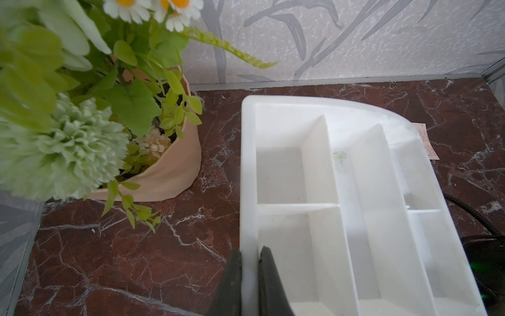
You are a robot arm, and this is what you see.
If one sentence says the potted plant located at (100, 110) is not left of centre and another says the potted plant located at (100, 110) is not right of centre, which sentence is correct, the first or the second?
Answer: the second
To set a cup down right next to the potted plant located at (100, 110), which side of the image should it go on, left or right?
Answer: left
Sliding the flower pot located at (169, 177) straight sideways out of the frame, which way is the shorter trip, left or right?
Answer: left
